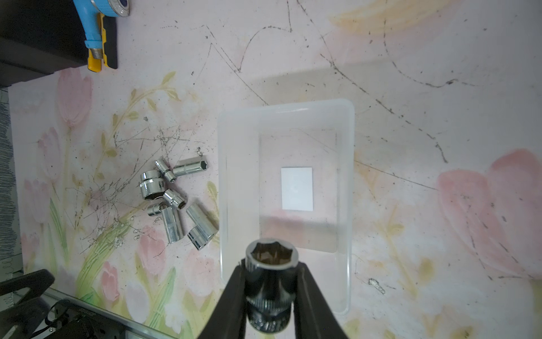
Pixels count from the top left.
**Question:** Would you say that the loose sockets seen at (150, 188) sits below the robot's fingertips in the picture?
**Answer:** no

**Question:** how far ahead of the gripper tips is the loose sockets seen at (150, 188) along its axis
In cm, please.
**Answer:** 15.4

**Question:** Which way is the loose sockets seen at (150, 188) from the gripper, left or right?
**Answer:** left

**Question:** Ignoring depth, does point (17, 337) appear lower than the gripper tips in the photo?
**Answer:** yes

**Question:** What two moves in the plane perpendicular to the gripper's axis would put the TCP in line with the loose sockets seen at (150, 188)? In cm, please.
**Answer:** left 16.2, down 5.3

